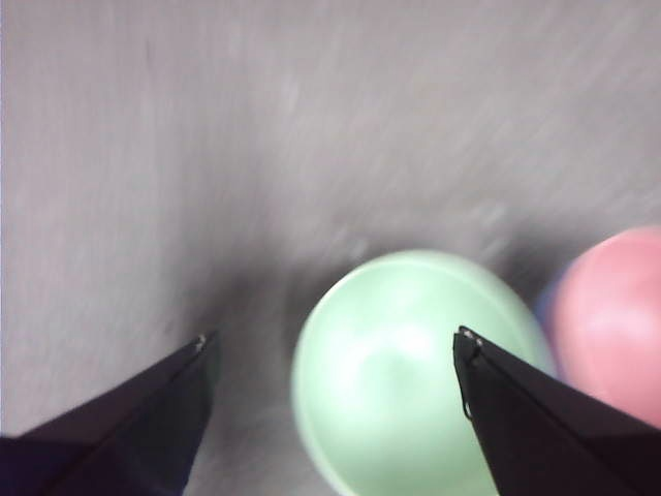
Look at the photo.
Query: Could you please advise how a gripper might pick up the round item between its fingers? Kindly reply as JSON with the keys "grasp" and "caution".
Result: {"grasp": "Pinch the rim with one finger inside and one outside", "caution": "Close gently and lift it level so it does not tip or slip"}
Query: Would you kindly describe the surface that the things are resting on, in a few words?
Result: A plain, greyish-brown surface.
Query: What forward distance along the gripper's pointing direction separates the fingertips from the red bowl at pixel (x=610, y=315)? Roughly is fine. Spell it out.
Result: seven inches
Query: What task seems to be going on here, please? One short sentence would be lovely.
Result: The gripper seems to be reaching for a piece of round dishware, perhaps to pick it up.
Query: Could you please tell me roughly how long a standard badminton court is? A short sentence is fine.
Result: A standard badminton court is 13.4 metres long.
